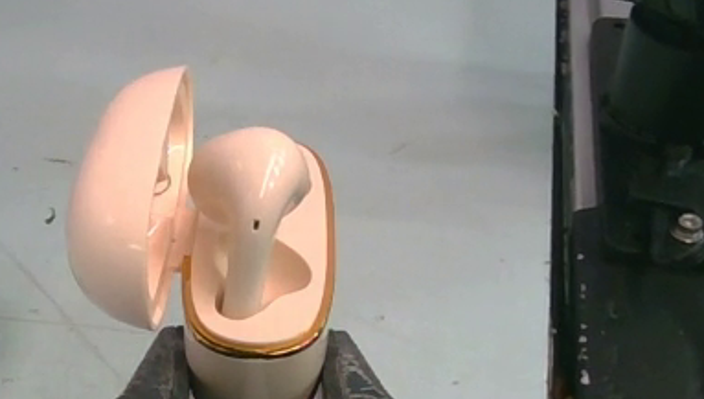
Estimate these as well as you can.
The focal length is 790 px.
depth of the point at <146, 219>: 10.3 centimeters
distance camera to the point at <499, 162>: 42.5 centimeters
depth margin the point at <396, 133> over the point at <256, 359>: 34.0 centimeters
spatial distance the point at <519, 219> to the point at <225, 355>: 30.2 centimeters
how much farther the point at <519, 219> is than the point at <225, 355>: 28.6 centimeters
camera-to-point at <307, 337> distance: 11.1 centimeters
